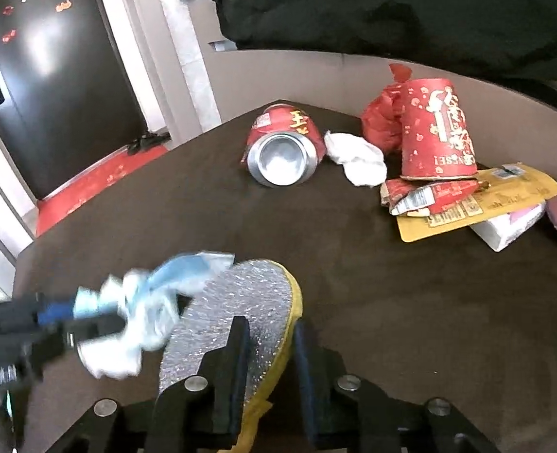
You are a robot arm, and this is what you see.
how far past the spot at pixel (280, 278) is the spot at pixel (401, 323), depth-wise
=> Around 2.5cm.
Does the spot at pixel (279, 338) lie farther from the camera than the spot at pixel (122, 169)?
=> No.
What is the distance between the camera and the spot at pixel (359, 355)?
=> Around 15.6cm.
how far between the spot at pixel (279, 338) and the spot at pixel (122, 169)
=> Around 185.9cm.
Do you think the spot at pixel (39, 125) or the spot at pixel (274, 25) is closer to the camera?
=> The spot at pixel (274, 25).
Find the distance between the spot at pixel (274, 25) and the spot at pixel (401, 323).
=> Around 45.8cm.
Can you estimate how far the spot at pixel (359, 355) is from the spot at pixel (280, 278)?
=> Around 6.9cm.
